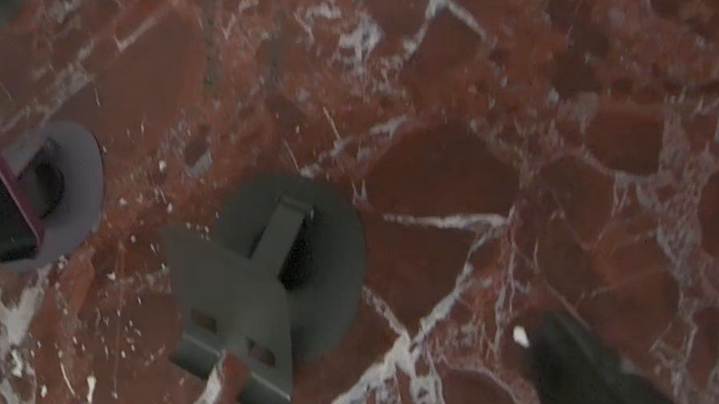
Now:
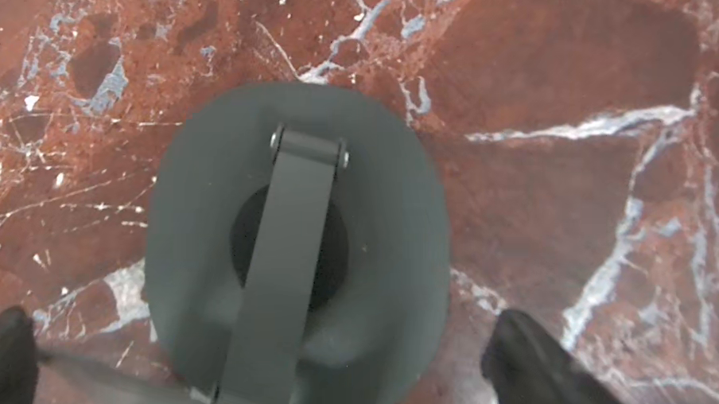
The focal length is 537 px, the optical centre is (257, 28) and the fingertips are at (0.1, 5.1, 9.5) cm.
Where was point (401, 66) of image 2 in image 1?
[354, 173]
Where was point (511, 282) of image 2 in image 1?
[394, 299]
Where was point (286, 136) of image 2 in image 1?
[283, 197]
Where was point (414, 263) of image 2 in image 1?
[343, 279]
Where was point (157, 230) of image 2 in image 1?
[214, 241]
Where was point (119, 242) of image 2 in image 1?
[195, 245]
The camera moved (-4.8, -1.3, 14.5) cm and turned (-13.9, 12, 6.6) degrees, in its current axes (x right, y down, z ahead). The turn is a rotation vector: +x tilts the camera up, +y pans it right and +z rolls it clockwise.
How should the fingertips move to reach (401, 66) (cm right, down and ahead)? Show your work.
Same point in image 1: (354, 173)
Lens distortion: small
With the camera's turn undone = (354, 173) rotated by (13.9, -12, -6.6) degrees = (247, 33)
Parallax in x = 247 - 401 = -154 px
Pixels from centre = 247 - 257 = -10 px
Depth = (focal length * move right - pixels from centre * move ahead) / parallax = (537 * (-4.8) - (-10) * 14.5) / (-154) = (-2577.6 - (-145)) / (-154) = -2432.6 / (-154) = 15.8 cm
Right of the camera = (x - centre x) * depth / focal length = (401 - 257) * 15.8 / 537 = 4.2 cm
Down from the camera = (y - centre y) * depth / focal length = (66 - 28) * 15.8 / 537 = 1.1 cm
From the fingertips = (right, down, depth) - fingertips = (4.2, 1.1, 15.8) - (0.1, 5.1, 9.5) = (4.1, -4.0, 6.3) cm
Would closing now pinch that exact spot? no
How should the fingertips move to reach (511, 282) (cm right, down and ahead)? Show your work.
Same point in image 1: (394, 299)
Lens distortion: small
With the camera's turn undone = (394, 299) rotated by (13.9, -12, -6.6) degrees = (292, 136)
Parallax in x = 292 - 511 = -219 px
Pixels from centre = 292 - 257 = 35 px
Depth = (focal length * move right - pixels from centre * move ahead) / parallax = (537 * (-4.8) - 35 * 14.5) / (-219) = (-2577.6 - 507.5) / (-219) = -3085.1 / (-219) = 14.1 cm
Right of the camera ≈ 6.7 cm
Down from the camera ≈ 6.2 cm
From the fingertips = (right, down, depth) - fingertips = (6.7, 6.2, 14.1) - (0.1, 5.1, 9.5) = (6.6, 1.1, 4.6) cm
Would closing now pinch that exact spot? no
